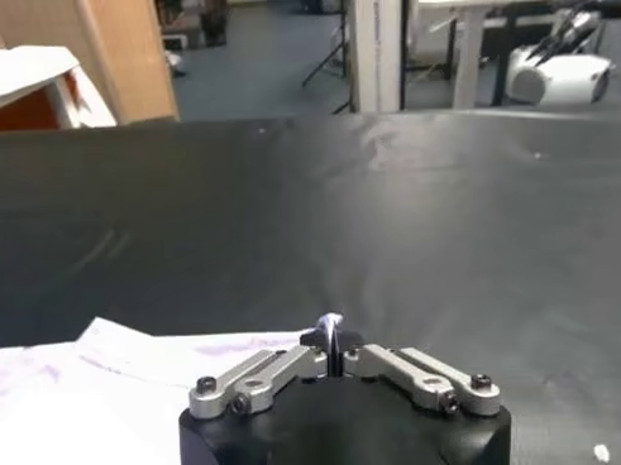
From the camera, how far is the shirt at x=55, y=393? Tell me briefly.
8.7 inches from the camera.
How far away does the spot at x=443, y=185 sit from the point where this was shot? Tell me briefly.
I'd say 14.2 inches.
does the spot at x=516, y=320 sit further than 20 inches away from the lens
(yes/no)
no
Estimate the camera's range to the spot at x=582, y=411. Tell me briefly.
Somewhere near 7.5 inches.
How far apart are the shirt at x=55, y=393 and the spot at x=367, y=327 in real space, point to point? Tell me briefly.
Roughly 6.9 inches.
